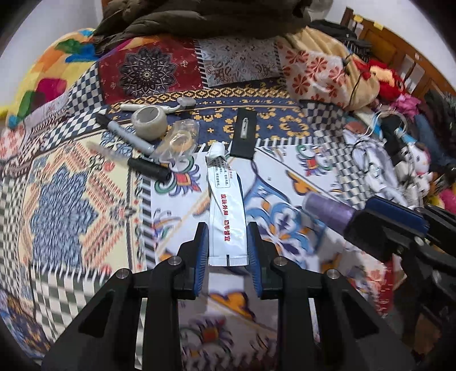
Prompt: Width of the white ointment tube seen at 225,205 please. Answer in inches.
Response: I'd put it at 1.0 in.

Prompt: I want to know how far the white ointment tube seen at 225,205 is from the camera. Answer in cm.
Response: The white ointment tube seen at 225,205 sits about 13.0 cm away.

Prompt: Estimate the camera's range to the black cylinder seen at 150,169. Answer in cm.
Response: Depth: 15.4 cm.

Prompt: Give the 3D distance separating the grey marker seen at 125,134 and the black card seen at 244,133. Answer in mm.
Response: Around 133 mm.

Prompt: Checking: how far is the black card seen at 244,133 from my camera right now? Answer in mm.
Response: Roughly 188 mm.

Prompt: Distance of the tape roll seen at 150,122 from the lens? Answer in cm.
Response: That's 15.5 cm.

